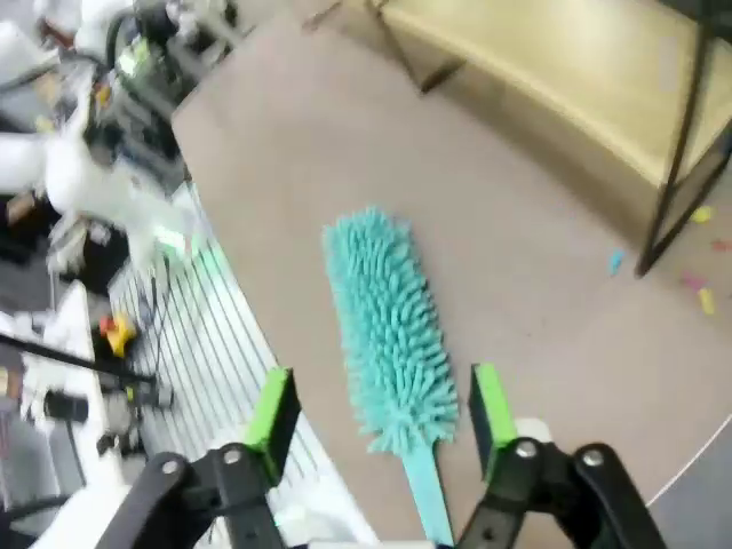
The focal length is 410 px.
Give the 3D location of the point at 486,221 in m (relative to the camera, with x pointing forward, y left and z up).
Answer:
(0.462, -0.140, 0.071)

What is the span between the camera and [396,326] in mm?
437

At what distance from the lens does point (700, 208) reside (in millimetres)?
340

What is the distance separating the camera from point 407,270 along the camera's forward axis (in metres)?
0.461

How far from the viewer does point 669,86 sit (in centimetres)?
24.0

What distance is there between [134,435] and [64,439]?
0.250 m

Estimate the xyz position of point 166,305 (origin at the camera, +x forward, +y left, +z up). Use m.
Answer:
(0.925, 0.485, -0.056)

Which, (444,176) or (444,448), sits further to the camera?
(444,176)

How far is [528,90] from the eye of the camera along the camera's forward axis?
0.307 metres

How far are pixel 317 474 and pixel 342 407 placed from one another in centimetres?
20.9

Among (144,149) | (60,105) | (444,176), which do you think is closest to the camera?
(444,176)

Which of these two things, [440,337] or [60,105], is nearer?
[440,337]

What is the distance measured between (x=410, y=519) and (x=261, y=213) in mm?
498

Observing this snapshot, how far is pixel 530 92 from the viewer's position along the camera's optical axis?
30.7 cm

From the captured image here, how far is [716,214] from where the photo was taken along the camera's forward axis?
0.327 metres

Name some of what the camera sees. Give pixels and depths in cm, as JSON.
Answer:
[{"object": "duster", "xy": [389, 326], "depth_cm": 44.1}]

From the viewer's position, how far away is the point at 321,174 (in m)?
0.611

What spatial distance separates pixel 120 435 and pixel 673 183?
993mm
